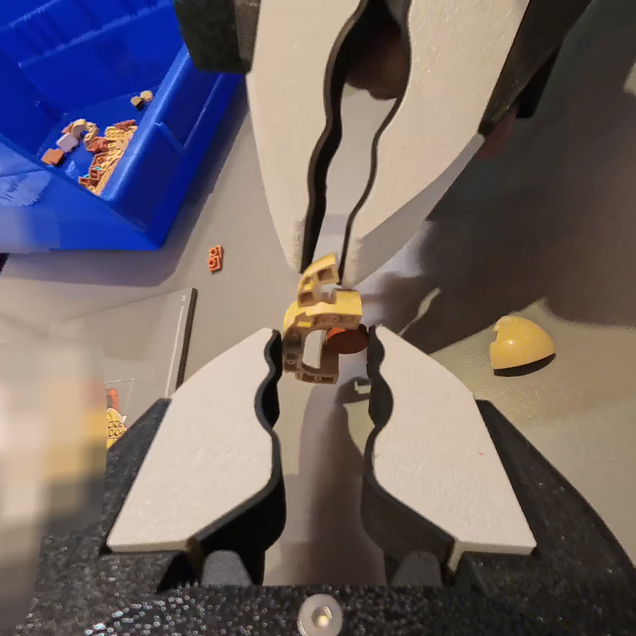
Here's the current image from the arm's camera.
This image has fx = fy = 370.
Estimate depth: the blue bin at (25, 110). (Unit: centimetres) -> Around 43.0 cm.
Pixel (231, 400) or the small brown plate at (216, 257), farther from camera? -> the small brown plate at (216, 257)
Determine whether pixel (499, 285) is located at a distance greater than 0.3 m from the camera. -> no
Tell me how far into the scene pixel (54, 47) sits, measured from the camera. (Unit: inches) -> Somewhere near 15.5 in.
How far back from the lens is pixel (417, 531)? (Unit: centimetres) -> Maybe 6.1 cm.
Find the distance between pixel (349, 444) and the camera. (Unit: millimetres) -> The camera is 150 mm from pixel (349, 444).
